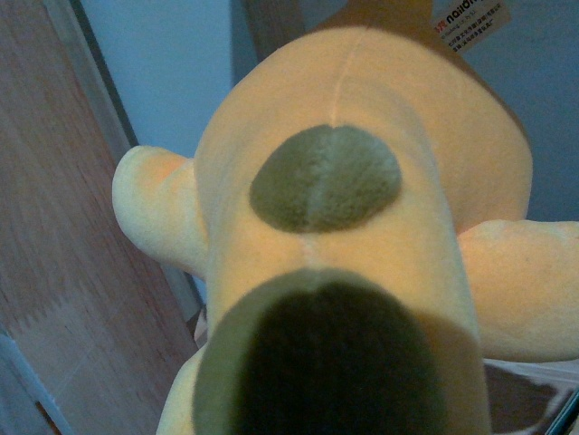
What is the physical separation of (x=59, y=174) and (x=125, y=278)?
5.3cm

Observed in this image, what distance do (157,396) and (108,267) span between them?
2.82 inches

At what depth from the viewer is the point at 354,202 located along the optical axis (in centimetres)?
6.1

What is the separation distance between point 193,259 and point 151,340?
94mm

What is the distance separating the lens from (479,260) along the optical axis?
0.295 feet

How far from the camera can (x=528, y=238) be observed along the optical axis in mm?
90

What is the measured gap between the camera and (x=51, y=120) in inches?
5.65

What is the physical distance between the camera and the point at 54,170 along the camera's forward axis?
0.471ft

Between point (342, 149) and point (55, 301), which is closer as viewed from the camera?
point (342, 149)

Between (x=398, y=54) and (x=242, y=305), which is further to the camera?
(x=398, y=54)

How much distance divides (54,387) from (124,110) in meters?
0.455

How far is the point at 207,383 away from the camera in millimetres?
60

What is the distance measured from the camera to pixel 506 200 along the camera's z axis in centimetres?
10.4

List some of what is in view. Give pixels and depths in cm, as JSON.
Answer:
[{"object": "plush toy", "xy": [344, 227], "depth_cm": 6.1}]

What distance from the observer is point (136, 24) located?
43.7cm

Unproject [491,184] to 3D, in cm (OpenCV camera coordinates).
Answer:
(5.7, -1.1, 10.1)

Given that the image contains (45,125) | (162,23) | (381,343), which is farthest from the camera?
(162,23)

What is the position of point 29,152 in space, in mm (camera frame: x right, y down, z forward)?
(-100, -27, 137)
